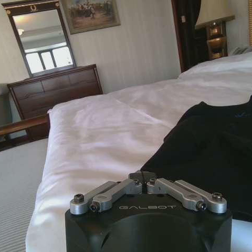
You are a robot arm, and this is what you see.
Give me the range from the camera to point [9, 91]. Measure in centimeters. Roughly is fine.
About 266 cm.
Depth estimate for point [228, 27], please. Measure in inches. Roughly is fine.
About 98 in.
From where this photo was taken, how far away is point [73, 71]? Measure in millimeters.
About 2795 mm.
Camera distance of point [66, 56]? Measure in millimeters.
About 3146 mm.
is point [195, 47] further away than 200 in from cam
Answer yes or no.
No.
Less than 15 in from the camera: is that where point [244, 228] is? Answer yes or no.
Yes.
